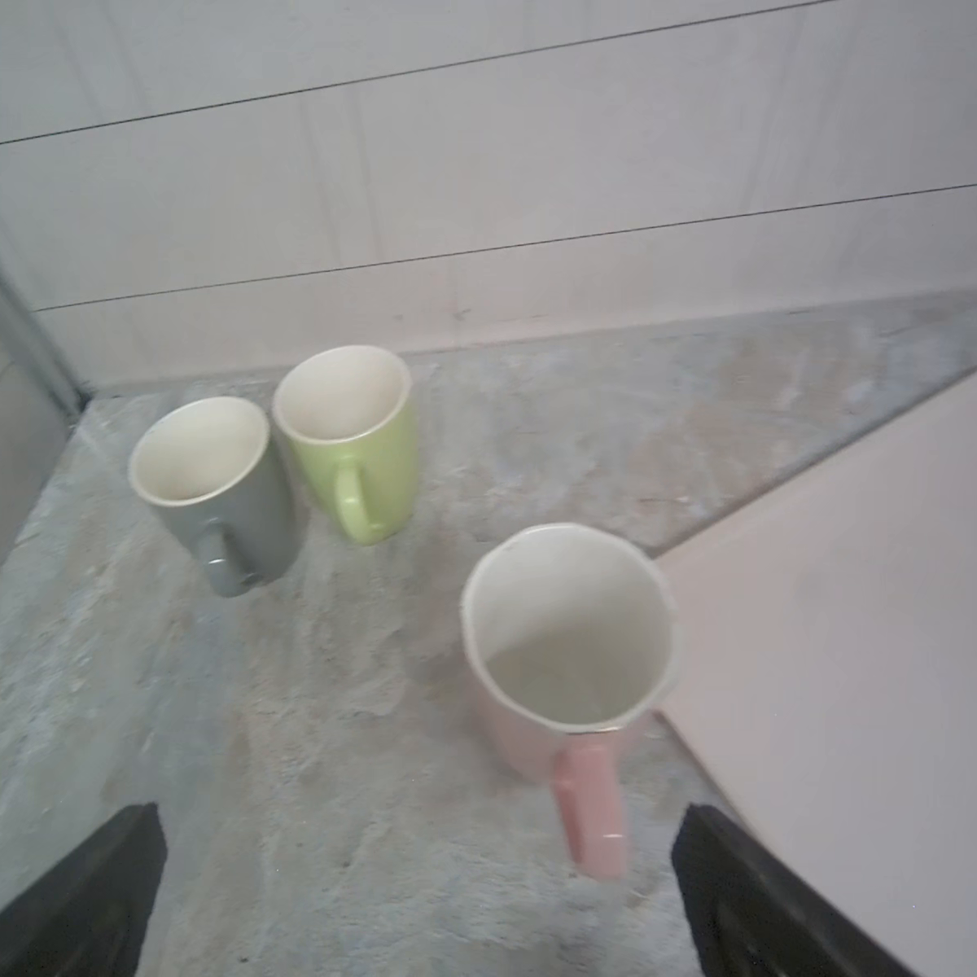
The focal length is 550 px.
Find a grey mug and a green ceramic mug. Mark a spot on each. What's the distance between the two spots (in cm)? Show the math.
Grey mug: pixel (208, 466), depth ≈ 35.0 cm
Green ceramic mug: pixel (343, 412), depth ≈ 36.4 cm
Difference across the image ≈ 9.1 cm
Depth difference = 36.4 − 35.0 = 1.4 cm
Distance = √(difference across the image² + depth difference²) = √(9.1² + 1.4²) = 9.2 cm
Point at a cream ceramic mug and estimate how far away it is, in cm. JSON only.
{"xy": [567, 598], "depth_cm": 26.3}
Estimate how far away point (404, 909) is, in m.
0.26
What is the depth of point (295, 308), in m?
0.51
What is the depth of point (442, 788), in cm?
28.4
